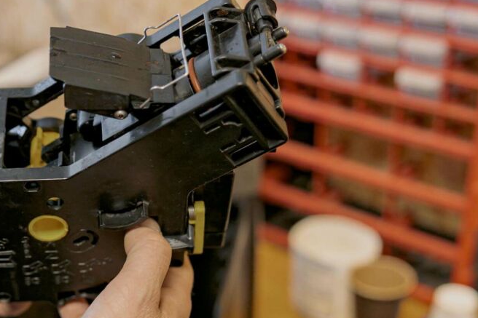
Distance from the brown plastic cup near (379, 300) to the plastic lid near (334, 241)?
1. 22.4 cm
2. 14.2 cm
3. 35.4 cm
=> 2
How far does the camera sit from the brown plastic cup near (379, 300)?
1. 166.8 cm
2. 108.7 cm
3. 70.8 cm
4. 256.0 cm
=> 2
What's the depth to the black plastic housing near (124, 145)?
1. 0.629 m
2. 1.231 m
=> 1
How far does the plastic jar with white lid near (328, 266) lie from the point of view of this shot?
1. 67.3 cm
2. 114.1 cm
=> 2
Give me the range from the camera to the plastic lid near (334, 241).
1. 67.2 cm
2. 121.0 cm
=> 2
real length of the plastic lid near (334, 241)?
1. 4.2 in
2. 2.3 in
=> 1
